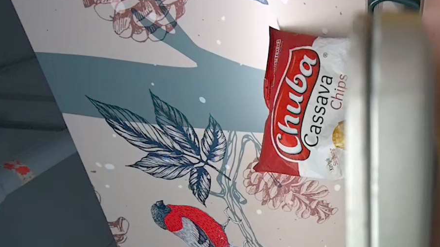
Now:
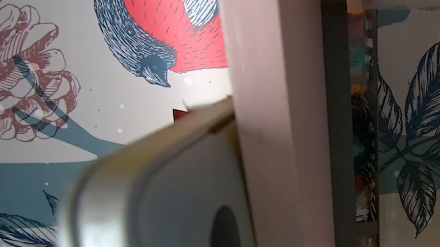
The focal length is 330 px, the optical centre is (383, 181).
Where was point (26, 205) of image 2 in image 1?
[135, 101]
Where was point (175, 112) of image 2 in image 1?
[271, 29]
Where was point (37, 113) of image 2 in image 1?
[151, 16]
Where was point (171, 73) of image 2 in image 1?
out of view
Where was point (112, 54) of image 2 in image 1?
out of view
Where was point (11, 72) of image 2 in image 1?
out of view
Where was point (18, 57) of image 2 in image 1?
out of view
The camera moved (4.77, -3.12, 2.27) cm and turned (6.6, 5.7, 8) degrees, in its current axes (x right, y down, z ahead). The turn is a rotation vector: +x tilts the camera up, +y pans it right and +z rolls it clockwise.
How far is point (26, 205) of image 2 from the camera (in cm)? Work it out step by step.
In image 1: (135, 101)
Lens distortion: small, but non-square pixels can throw off triangulation
Depth ≈ 44.5 cm
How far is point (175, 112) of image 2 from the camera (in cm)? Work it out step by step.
In image 1: (271, 29)
Lens distortion: small, but non-square pixels can throw off triangulation
Depth ≈ 41.4 cm
